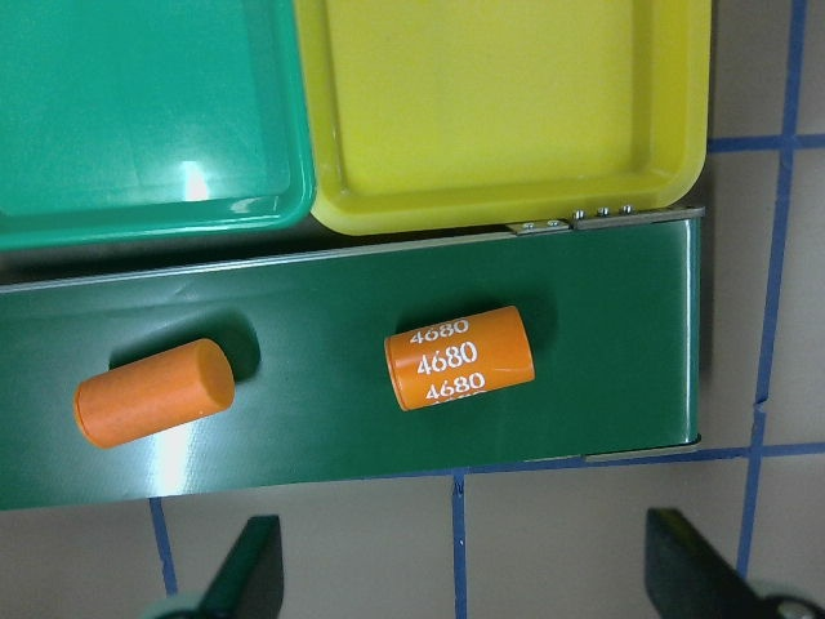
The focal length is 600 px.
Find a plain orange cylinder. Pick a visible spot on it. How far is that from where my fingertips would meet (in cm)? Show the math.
Where the fingertips would meet: pixel (460, 529), depth ≈ 16.0 cm
Plain orange cylinder: pixel (178, 386), depth ≈ 35.2 cm
Forward = object depth − fingertip depth = 35.2 − 16.0 = 19.2 cm
Right of the fingertips ≈ -15.3 cm
Down from the fingertips ≈ -1.2 cm
Straight-line distance = √(forward² + right² + down²) = √(19.2² + (-15.3)² + (-1.2)²) = 24.6 cm
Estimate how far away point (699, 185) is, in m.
0.419
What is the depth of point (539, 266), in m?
0.368
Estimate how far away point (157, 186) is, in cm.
41.1
